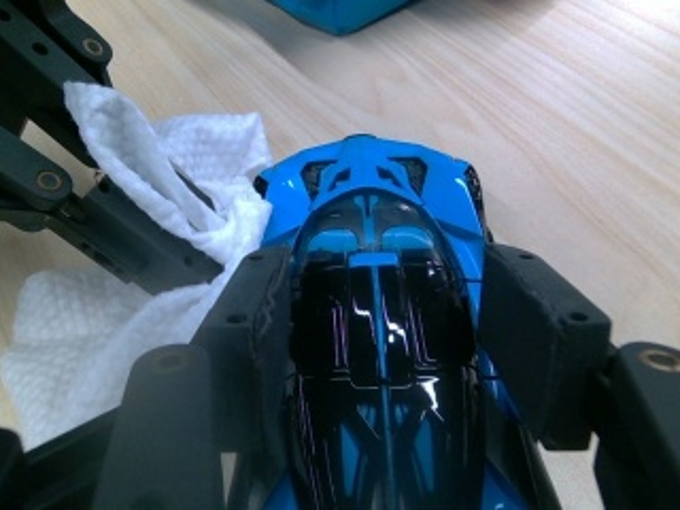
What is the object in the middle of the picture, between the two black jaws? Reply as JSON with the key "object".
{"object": "toy car"}

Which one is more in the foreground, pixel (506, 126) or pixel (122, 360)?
pixel (122, 360)

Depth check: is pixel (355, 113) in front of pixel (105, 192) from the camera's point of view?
no

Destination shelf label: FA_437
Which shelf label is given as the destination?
The destination shelf label is FA_437.

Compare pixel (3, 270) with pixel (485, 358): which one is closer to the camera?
pixel (485, 358)

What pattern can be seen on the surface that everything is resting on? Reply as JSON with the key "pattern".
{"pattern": "wood grain"}

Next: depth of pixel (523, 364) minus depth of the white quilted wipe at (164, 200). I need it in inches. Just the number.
-1.7

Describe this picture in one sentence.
A blue and black toy car sits between two black gripper jaws on a light wooden surface, while another black gripper at the left holds a white textured cloth.

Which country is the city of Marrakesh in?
Morocco

